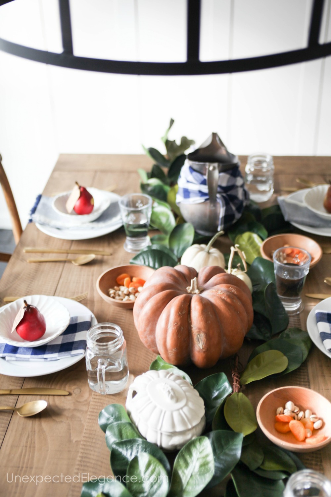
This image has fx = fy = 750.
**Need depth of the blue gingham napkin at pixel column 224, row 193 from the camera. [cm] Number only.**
193.8

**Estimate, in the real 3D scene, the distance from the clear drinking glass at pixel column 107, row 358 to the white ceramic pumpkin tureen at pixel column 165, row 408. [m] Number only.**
0.215

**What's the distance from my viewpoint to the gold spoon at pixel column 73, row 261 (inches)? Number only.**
75.4

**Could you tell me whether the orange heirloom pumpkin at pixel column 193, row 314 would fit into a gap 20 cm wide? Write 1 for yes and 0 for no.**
0

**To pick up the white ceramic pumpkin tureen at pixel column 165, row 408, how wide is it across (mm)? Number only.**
151

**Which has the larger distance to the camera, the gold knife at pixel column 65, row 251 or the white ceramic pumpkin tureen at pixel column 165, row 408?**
gold knife

